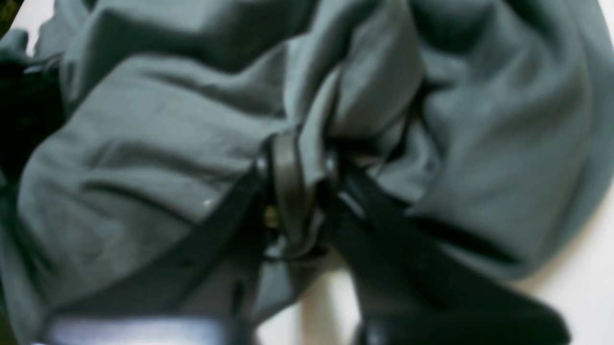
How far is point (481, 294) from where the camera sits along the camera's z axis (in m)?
0.05

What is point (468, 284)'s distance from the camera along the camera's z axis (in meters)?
0.05
